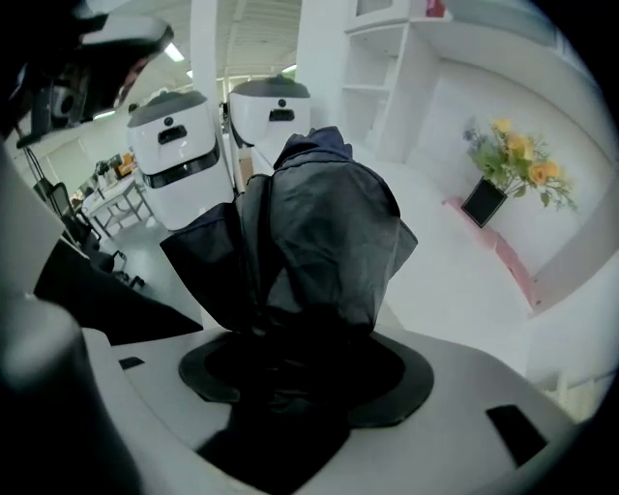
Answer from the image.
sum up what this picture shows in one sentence A wide-angle wrist or gripper camera view of a crumpled black fabric item in a white room, with white machines and a flower arrangement behind it.
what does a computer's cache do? It keeps frequently used data in fast storage so it can be reached more quickly.
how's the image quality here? Fisheye distortion, a bit soft, dark corners
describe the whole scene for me A bunched-up piece of black fabric is in the middle of the view, near the gripper's dark and light parts. Behind it are two white machines with dark tops, and to the right is a white shelf unit with yellow and orange flowers in a black pot. An office-like area with a desk and chairs is in the left background.
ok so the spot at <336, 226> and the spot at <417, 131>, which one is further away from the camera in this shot The spot at <417, 131>.
